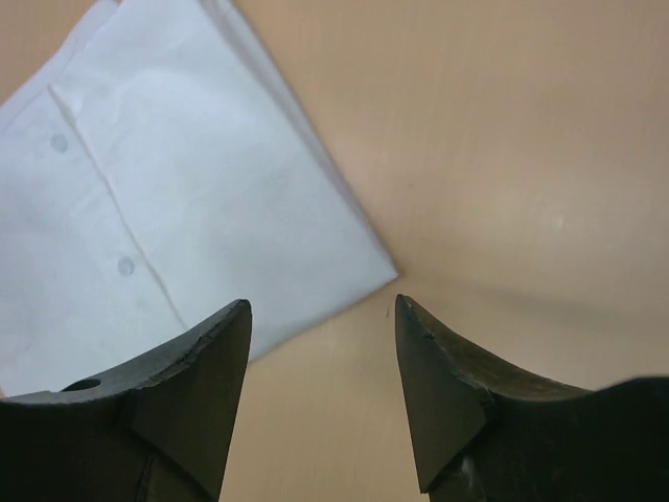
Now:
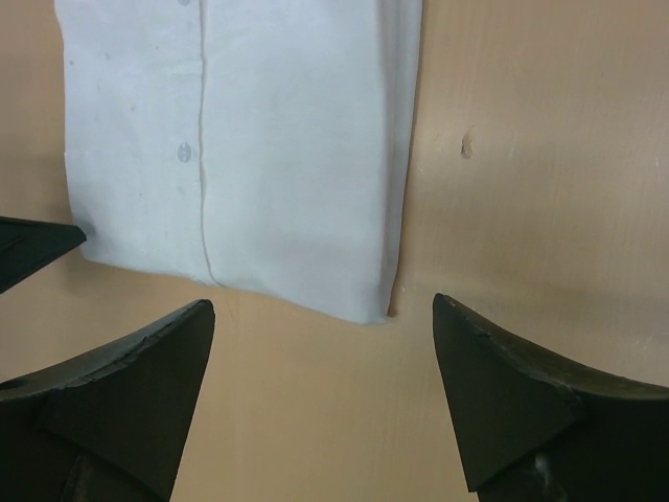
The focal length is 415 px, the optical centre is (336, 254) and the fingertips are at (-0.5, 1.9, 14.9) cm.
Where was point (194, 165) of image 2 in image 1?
[142, 270]
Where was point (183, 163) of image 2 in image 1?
[130, 276]
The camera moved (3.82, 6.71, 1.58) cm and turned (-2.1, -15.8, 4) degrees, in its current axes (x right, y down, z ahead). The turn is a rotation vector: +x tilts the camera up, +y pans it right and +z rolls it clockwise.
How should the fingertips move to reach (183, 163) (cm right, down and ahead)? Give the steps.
Same point in image 1: (130, 276)
Lens distortion: small
With the camera's turn undone = (130, 276) rotated by (2.1, 15.8, -4) degrees = (260, 269)
Parallax in y = 269 - 163 = 106 px
Pixels from centre = 269 - 254 = 15 px
Depth = (focal length × move down - pixels from centre × move ahead) / parallax = (415 × 6.71 - 15 × 1.58) / 106 = (2784.65 - 23.7) / 106 = 2760.95 / 106 = 26.0 cm
Right of the camera = (x - centre x) × depth / focal length = (183 - 336) × 26.0 / 415 = -9.6 cm
Down from the camera = (y - centre y) × depth / focal length = (163 - 254) × 26.0 / 415 = -5.7 cm
Offset = (right, down, depth) - fingertips = (-9.6, -5.7, 26.0) - (-0.5, 1.9, 14.9) = (-9.1, -7.6, 11.1) cm
Between the fingers? no
